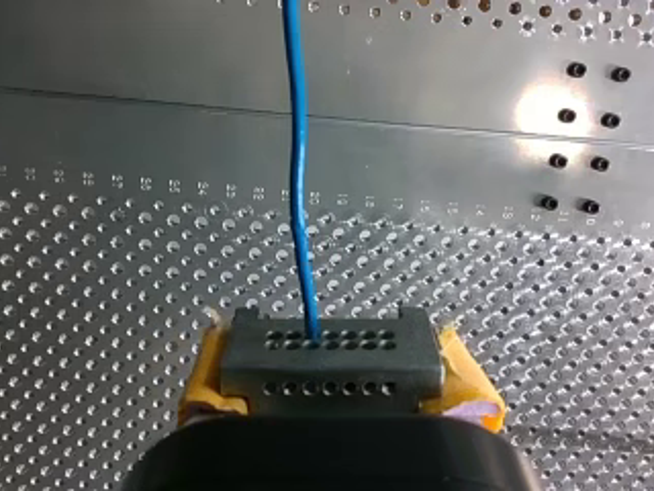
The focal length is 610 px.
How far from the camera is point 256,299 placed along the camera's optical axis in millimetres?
462

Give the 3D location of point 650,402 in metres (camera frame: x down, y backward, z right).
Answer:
(0.125, -0.494, 0.259)

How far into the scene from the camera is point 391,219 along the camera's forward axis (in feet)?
1.465

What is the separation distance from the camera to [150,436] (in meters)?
0.494

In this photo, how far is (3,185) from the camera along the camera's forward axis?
1.425 ft

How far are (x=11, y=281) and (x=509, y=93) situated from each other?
382 millimetres

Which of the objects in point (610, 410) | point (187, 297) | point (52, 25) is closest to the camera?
point (52, 25)

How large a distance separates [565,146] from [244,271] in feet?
0.803

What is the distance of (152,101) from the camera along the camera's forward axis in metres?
0.421

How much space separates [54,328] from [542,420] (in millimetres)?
392

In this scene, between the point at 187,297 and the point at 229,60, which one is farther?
the point at 187,297

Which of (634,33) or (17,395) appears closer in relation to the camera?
(634,33)

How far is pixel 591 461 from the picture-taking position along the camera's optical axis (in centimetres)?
50.7

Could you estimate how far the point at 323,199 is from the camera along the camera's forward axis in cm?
44.2

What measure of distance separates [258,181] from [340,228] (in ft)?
0.223

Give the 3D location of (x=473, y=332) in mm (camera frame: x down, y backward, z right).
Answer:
(67, -475, 113)

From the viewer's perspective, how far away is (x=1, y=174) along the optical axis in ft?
1.418

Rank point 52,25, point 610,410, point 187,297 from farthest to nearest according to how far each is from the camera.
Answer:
point 610,410 → point 187,297 → point 52,25

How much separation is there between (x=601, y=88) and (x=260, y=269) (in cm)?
26.7

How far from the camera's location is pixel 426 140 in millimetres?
431

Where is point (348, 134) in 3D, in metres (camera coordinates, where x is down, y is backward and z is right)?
(-0.077, -0.429, 0.015)

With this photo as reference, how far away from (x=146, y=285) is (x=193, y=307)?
3.8 centimetres
